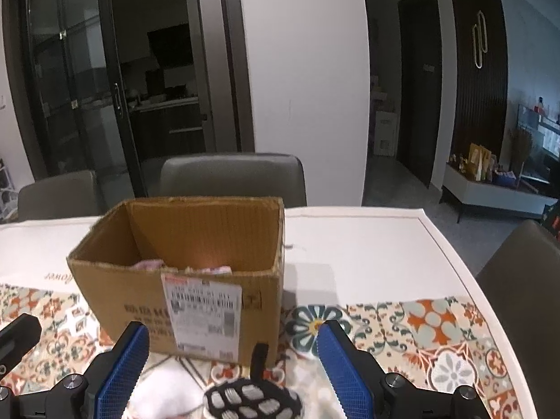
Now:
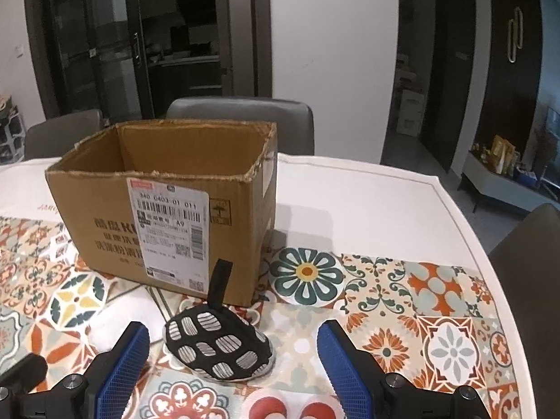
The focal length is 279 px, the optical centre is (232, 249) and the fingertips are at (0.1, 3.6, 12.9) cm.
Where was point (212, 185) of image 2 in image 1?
[245, 280]
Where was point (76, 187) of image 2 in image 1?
[104, 278]
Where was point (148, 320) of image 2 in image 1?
[185, 390]
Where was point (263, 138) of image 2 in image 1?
[273, 215]
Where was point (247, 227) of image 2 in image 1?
[275, 309]
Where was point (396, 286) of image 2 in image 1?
[398, 327]
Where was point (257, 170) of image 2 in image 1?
[280, 261]
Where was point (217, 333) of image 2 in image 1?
[259, 400]
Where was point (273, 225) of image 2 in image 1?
[283, 286]
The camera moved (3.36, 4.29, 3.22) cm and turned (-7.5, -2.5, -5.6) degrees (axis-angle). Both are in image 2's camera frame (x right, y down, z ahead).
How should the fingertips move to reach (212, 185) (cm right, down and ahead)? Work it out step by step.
In image 1: (245, 280)
Lens distortion: small
With the camera's turn undone = (245, 280) rotated by (7.5, 2.5, 5.6) degrees = (256, 245)
Shift in y = 245 - 185 = 60 px
Pixels from centre = 245 - 249 = -4 px
Depth = (focal length × move down - pixels from centre × move ahead) / shift = (279 × 4.29 - (-4) × 3.22) / 60 = (1196.91 - (-12.88)) / 60 = 1209.79 / 60 = 20.2 cm
Right of the camera = (x - centre x) × depth / focal length = (212 - 232) × 20.2 / 279 = -1.4 cm
Down from the camera = (y - centre y) × depth / focal length = (185 - 249) × 20.2 / 279 = -4.6 cm
Offset = (right, down, depth) - fingertips = (-1.4, -4.6, 20.2) - (0.1, 3.6, 12.9) = (-1.5, -8.2, 7.3) cm
Between the fingers? no
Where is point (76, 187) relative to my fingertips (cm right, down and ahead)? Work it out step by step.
In image 1: (104, 278)
Lens distortion: too large to triangulate
Estimated depth ≈ 23.6 cm
Right of the camera ≈ -15.2 cm
Down from the camera ≈ -6.1 cm
Offset = (right, down, depth) - fingertips = (-15.2, -6.1, 23.6) - (0.1, 3.6, 12.9) = (-15.3, -9.7, 10.7) cm
Between the fingers? no
